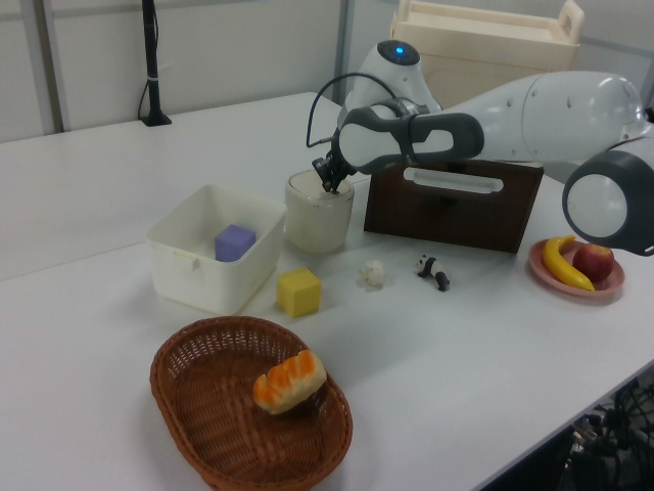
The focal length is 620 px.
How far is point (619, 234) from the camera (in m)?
0.639
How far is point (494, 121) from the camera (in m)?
0.779
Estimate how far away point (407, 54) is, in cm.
96.0
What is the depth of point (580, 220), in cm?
66.1
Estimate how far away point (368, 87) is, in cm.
98.5
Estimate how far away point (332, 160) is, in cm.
114.2
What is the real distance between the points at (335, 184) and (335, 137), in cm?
14.7
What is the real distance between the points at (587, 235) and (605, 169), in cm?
7.5
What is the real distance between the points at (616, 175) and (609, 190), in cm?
1.7
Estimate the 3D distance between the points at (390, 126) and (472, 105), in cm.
12.3
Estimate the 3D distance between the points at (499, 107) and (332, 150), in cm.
41.3
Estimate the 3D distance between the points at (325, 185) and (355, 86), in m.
0.260
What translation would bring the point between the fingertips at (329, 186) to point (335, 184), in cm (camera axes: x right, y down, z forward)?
1.2, -0.3, -1.0
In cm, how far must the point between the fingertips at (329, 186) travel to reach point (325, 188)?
2.0
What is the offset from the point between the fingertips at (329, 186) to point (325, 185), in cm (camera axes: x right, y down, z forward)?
-0.8, 0.1, -2.8
